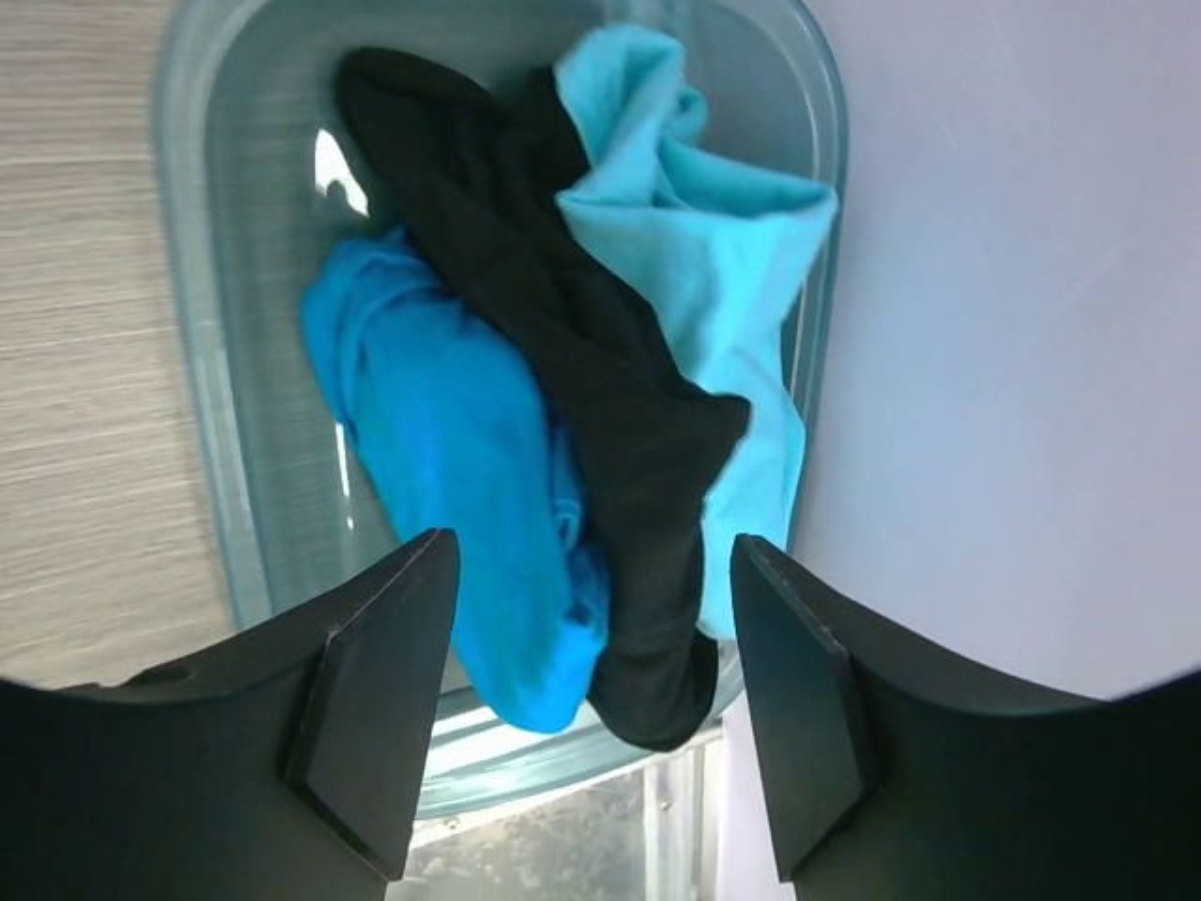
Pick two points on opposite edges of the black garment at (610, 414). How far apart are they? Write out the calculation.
Physical size ≈ 27.7 cm
Edges: (468, 80), (716, 663)
Size in the image = √((716 - 468)² + (663 - 80)²) = 634 px
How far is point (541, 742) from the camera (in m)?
0.367
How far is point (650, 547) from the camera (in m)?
0.215
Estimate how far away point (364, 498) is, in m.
0.357
